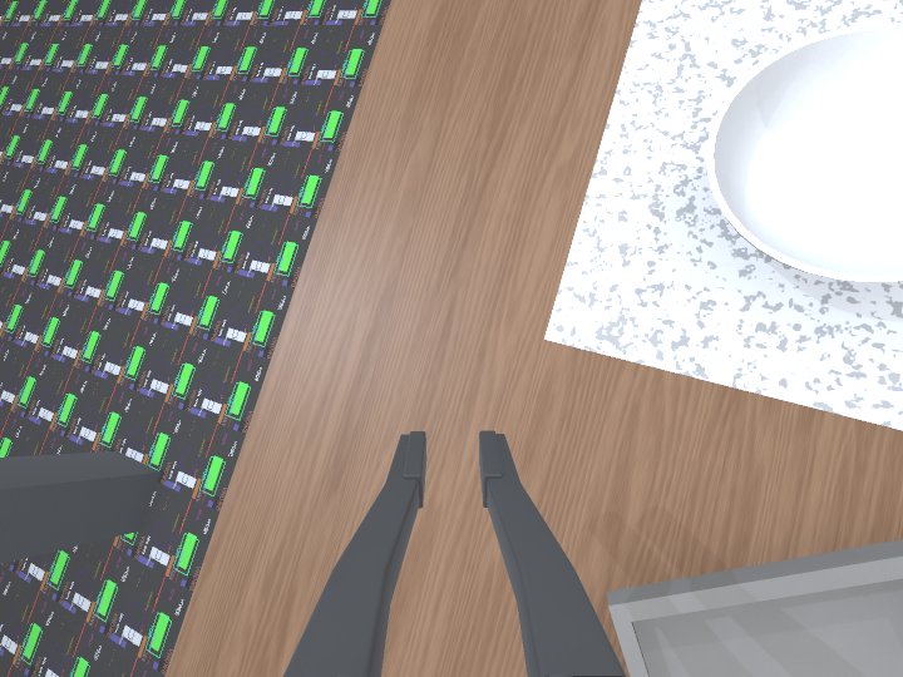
gripper-frame offset to the bowl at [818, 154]: right by 174 millimeters, up by 94 millimeters, forward by 99 millimeters
TCP aim correction toward the spot at [478, 309]: right by 15 millimeters, up by 14 millimeters
sensor-to-spot at [463, 137] distance: 271 millimeters
